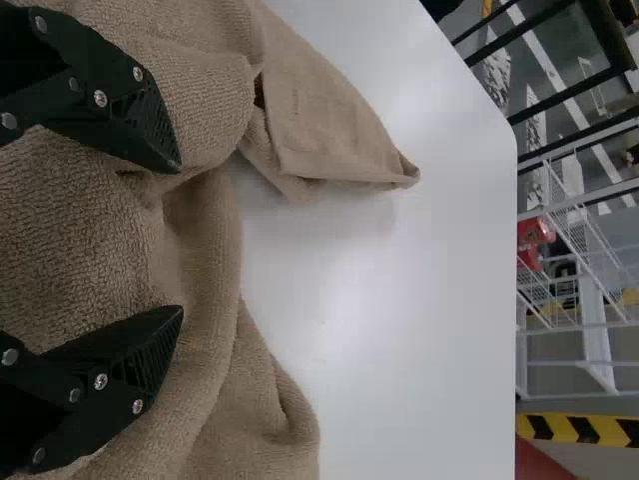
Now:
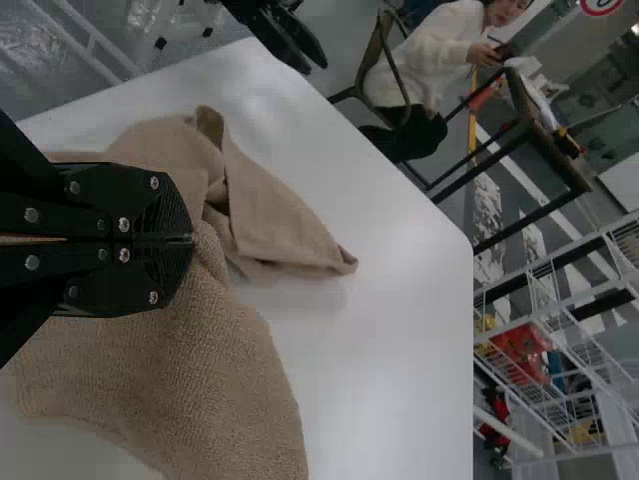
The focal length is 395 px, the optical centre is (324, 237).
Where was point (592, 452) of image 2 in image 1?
[565, 329]
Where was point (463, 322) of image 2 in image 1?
[508, 232]
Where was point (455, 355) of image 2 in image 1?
[501, 272]
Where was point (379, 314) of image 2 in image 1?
[431, 232]
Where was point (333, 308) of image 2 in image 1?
[385, 230]
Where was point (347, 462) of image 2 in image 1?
[406, 414]
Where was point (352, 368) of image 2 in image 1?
[407, 303]
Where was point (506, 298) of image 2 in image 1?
hidden
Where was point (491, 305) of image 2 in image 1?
hidden
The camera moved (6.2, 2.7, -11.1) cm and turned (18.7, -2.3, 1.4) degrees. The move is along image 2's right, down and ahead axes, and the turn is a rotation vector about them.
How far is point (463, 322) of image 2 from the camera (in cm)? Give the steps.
In image 1: (508, 232)
Lens distortion: small
With the camera's turn undone = (508, 232) rotated by (-18.7, 2.3, -1.4) degrees = (539, 361)
Shift in x = 539 - 463 = 76 px
Pixels from centre = 539 - 324 = 215 px
Depth = (focal length * move right - pixels from centre * move ahead) / shift = (395 * 6.2 - 215 * (-11.1)) / 76 = (2449 - (-2386.5)) / 76 = 4835.5 / 76 = 63.6 cm
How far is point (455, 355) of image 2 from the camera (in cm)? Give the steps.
In image 1: (501, 272)
Lens distortion: small
With the camera's turn undone = (501, 272) rotated by (-18.7, 2.3, -1.4) degrees = (540, 408)
Shift in x = 540 - 455 = 85 px
Pixels from centre = 540 - 324 = 216 px
Depth = (focal length * move right - pixels from centre * move ahead) / shift = (395 * 6.2 - 216 * (-11.1)) / 85 = (2449 - (-2397.6)) / 85 = 4846.6 / 85 = 57.0 cm
